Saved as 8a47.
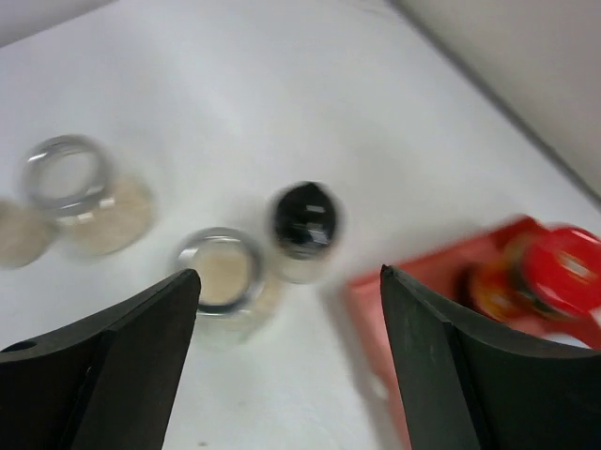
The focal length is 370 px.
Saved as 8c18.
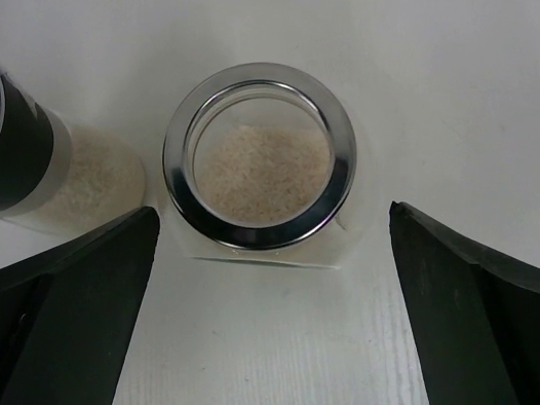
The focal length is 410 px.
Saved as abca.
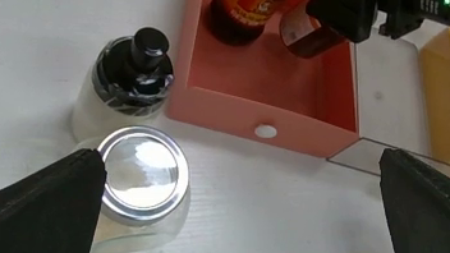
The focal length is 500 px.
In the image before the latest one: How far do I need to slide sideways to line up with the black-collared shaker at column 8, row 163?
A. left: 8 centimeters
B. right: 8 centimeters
A. left: 8 centimeters
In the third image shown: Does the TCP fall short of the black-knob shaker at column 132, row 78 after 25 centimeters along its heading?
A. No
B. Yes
A. No
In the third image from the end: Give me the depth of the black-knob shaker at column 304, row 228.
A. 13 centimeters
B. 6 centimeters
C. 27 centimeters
C. 27 centimeters
